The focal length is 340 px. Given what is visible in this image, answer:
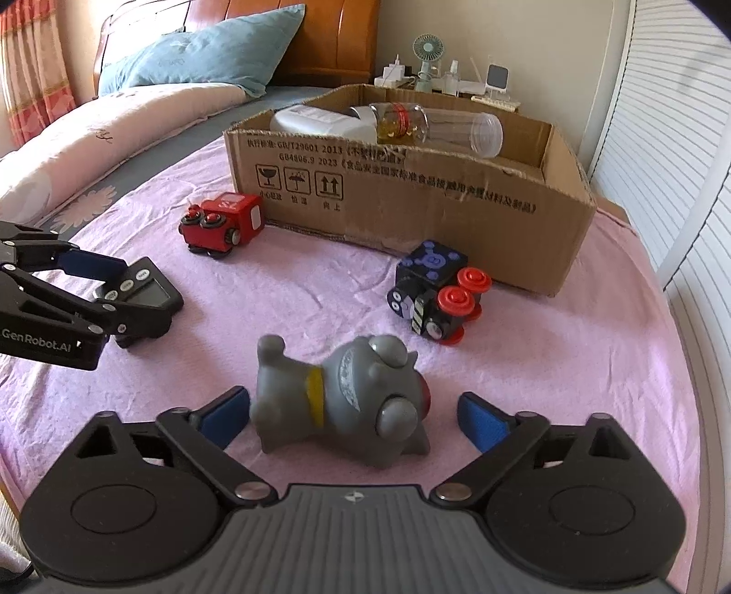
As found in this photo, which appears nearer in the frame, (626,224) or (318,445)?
(318,445)

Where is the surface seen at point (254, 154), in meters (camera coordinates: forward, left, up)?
(0.211, 0.069, 0.110)

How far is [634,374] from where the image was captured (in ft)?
0.54

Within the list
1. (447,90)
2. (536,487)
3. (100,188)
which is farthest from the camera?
(447,90)

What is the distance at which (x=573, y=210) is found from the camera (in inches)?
6.00

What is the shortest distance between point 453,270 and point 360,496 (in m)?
0.15

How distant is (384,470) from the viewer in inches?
5.27

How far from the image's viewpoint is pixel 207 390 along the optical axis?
0.16 meters

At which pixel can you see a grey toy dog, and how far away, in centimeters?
(341,402), 11.3 centimeters

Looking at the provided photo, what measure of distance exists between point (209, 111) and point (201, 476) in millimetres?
943

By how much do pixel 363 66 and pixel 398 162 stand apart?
1.00 m

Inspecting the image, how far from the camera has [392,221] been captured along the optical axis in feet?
0.69

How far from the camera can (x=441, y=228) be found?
0.650 ft

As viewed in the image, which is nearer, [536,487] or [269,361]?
[536,487]

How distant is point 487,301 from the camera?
0.665ft

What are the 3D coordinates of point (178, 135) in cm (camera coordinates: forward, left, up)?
(65.6, 41.7, 42.6)

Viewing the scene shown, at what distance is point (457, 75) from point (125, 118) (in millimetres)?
922

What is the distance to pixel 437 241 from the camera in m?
0.21
